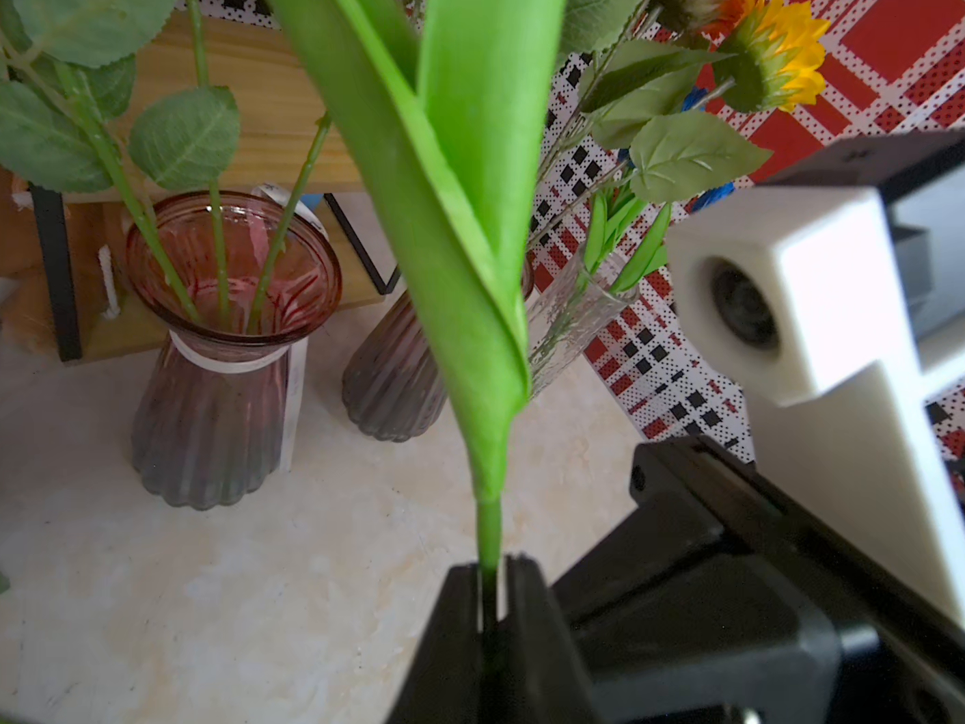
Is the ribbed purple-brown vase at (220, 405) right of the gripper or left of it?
left
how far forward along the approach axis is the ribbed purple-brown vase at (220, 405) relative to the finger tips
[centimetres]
15.9 centimetres
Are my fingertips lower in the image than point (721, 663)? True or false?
false
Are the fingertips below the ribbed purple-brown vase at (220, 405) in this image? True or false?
true
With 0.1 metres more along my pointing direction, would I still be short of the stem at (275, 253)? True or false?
true
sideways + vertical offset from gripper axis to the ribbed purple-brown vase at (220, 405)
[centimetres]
left 15.8 centimetres / down 7.4 centimetres
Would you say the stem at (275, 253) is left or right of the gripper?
left
